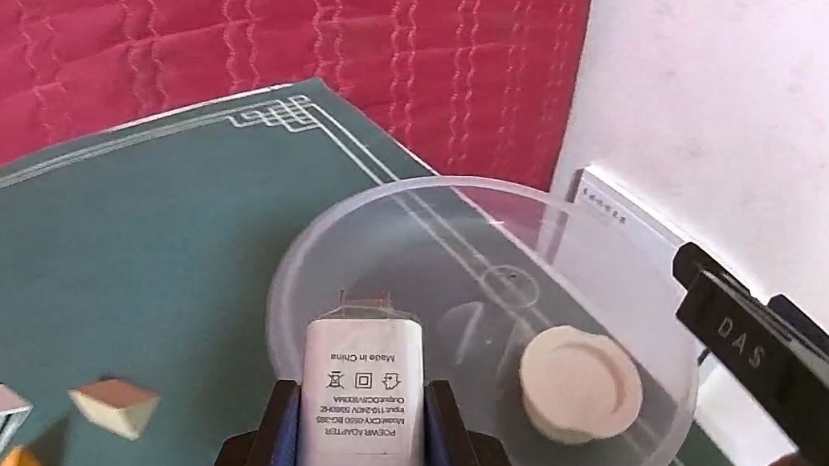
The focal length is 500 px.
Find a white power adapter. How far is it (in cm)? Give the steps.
Position in the image: (361, 373)
Edge pixels: (300, 402), (422, 402)
Span in pixels = 422 - 300 = 122 px
Physical span ≈ 2.8 cm
Distance from the camera = focal length · physical span / span in pixels = 500 · 2.8 / 122 = 11.5 cm
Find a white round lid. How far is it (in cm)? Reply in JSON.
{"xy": [580, 387], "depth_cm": 22.0}
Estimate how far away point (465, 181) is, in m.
0.317
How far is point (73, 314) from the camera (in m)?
0.260
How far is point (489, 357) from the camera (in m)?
0.254
